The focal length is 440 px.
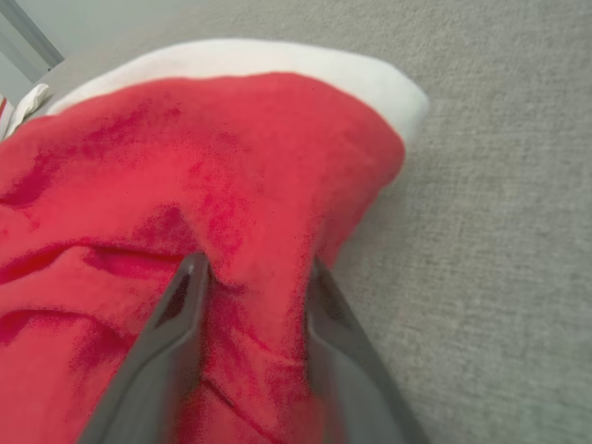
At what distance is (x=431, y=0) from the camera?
0.183m

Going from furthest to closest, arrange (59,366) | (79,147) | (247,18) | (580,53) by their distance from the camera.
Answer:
(247,18)
(580,53)
(79,147)
(59,366)

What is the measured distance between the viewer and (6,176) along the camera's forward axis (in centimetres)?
11.2

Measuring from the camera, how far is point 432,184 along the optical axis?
0.123 m

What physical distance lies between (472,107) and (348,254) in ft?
0.189

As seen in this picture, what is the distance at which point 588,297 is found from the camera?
3.59 inches

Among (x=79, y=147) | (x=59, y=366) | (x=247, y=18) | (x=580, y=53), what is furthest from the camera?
(x=247, y=18)

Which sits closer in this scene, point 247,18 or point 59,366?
point 59,366

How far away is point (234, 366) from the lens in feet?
0.282

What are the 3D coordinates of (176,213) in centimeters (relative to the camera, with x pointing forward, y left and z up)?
(9.7, 2.7, 0.2)

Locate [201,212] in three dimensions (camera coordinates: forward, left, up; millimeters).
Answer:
(94, 21, 2)

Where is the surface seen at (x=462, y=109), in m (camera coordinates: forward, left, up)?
(0.135, -0.048, 0.033)

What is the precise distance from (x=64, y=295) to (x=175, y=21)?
0.977ft

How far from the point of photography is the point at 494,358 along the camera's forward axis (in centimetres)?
9.1

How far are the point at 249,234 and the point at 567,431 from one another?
0.066 meters

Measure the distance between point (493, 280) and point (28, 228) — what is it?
11.5 cm

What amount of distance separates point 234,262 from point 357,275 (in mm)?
38

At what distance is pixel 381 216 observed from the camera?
0.402 ft

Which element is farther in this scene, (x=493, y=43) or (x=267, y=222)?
(x=493, y=43)

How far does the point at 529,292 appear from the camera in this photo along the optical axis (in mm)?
96

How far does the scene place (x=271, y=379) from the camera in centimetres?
8.2

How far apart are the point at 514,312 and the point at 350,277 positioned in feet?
0.121

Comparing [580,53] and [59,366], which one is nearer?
[59,366]
